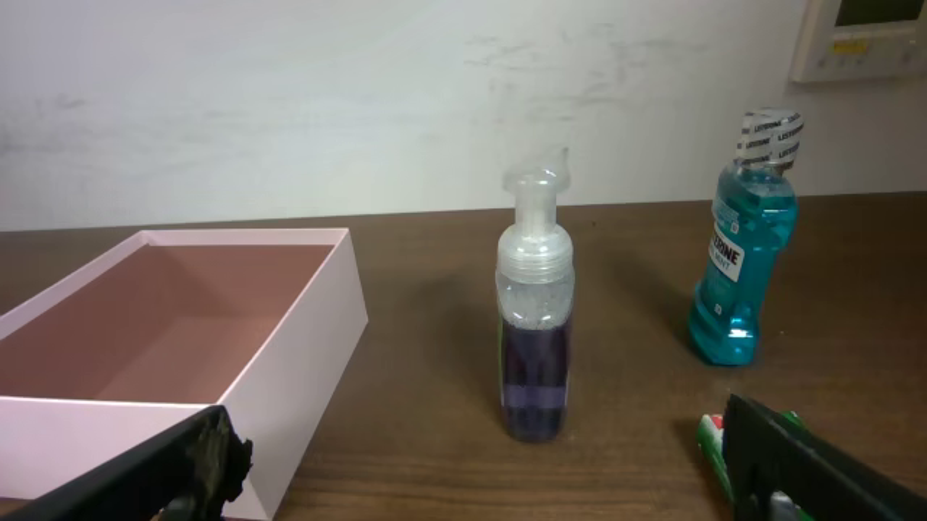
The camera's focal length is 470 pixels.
is the gripper right of the spray bottle located at [536, 280]
True or false?
false
Teleop check — nudging the hand 300 millimetres forward, would it still be short of the spray bottle located at [536, 280]? True or false?
false
